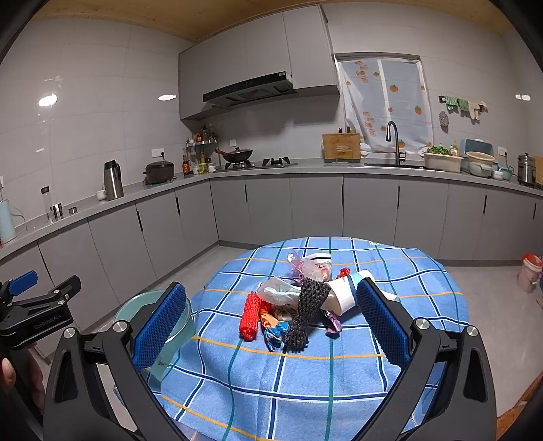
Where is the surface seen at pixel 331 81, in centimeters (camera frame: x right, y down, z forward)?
(52.9, -118.5, 142.3)

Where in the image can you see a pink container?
(529, 271)

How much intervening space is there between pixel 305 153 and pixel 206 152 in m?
1.273

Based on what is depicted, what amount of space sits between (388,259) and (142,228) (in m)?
1.504

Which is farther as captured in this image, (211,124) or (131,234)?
(211,124)

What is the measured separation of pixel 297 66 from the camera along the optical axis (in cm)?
147.8

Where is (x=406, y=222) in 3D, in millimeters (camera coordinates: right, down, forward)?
(1047, 0, 1348)

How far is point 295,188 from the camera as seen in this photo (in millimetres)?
1652

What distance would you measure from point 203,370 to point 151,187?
4.879 ft

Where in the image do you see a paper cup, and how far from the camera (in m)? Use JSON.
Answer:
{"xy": [344, 293], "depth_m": 0.337}

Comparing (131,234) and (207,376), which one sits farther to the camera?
(131,234)

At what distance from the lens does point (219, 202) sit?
2.020 meters

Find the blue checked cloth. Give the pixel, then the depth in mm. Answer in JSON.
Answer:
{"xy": [305, 372], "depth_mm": 251}

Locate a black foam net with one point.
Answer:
(306,312)

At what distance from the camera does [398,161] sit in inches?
63.14

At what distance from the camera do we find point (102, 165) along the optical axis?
1.399m

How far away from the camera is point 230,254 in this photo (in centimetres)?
202.1

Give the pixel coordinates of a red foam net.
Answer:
(248, 316)

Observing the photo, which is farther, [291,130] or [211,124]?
[211,124]

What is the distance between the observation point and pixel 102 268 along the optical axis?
3.373 ft

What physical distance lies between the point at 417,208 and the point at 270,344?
4.926 ft

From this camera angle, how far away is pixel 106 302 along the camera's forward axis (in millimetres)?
1036
